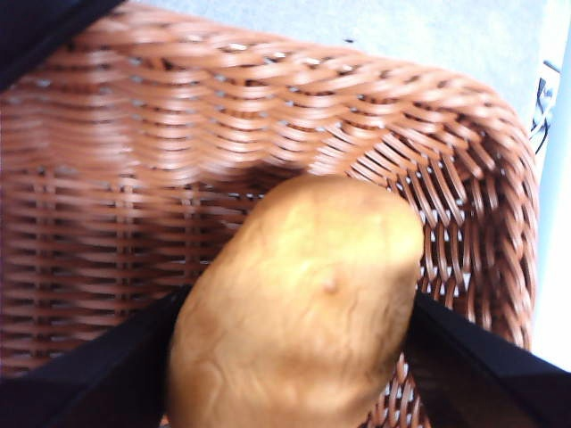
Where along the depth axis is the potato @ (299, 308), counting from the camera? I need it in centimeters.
From the viewpoint of this photo, the potato @ (299, 308) is 9.0 centimetres away.
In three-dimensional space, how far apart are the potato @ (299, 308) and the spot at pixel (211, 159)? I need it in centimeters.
The potato @ (299, 308) and the spot at pixel (211, 159) are 7.8 centimetres apart.
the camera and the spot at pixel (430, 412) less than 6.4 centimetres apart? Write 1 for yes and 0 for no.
0
